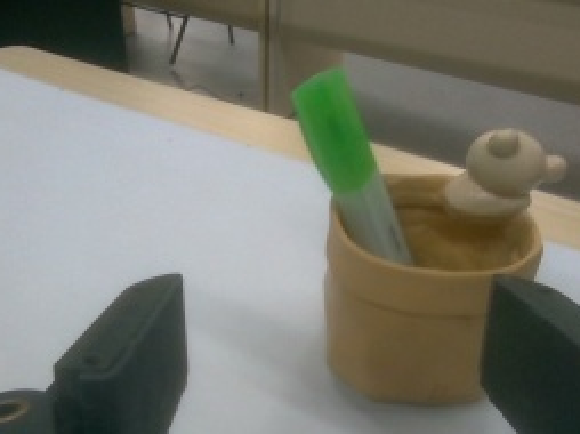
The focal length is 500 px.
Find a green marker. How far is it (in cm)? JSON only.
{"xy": [329, 122], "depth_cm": 17.6}
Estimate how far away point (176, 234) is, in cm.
29.7
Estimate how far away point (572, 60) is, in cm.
129.7
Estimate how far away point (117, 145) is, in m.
0.372
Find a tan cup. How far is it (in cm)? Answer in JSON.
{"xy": [405, 311], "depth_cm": 17.3}
